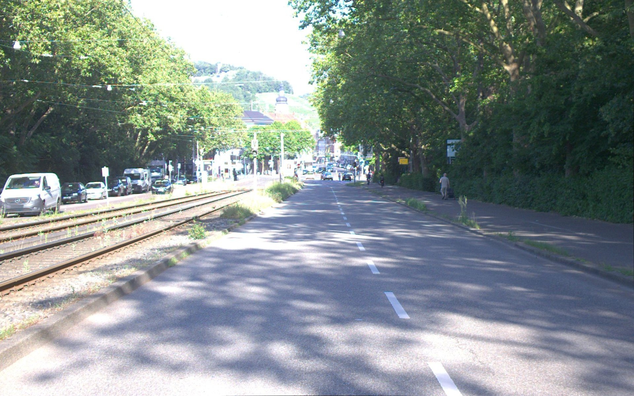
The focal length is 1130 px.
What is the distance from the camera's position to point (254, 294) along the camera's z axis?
597 inches

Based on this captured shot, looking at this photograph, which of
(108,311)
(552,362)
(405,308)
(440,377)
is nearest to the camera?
(440,377)

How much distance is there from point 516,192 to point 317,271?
113ft

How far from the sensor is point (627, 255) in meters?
22.0

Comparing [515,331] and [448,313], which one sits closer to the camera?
[515,331]

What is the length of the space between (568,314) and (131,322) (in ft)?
16.8

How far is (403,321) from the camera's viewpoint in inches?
496

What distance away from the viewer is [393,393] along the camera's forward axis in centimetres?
827

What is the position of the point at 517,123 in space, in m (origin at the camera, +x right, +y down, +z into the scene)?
(8.90, -3.08, 49.79)

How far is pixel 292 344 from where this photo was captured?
35.2 ft

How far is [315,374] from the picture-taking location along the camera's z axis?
911 cm

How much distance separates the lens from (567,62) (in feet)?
130

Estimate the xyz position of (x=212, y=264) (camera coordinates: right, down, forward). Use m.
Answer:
(-1.84, 1.26, 20.35)

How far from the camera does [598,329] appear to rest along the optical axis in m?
12.1

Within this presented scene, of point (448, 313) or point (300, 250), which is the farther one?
point (300, 250)

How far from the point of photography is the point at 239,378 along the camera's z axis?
28.9 feet

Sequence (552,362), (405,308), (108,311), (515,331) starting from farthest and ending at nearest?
(405,308) > (108,311) > (515,331) > (552,362)

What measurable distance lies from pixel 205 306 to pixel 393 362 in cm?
461

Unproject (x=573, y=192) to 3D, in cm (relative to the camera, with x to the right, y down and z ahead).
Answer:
(931, -7, 4073)

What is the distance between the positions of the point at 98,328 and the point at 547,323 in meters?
4.85

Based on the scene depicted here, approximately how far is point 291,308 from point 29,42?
4822 centimetres

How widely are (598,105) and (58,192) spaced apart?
24.9 m

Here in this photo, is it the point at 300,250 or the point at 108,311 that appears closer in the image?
the point at 108,311
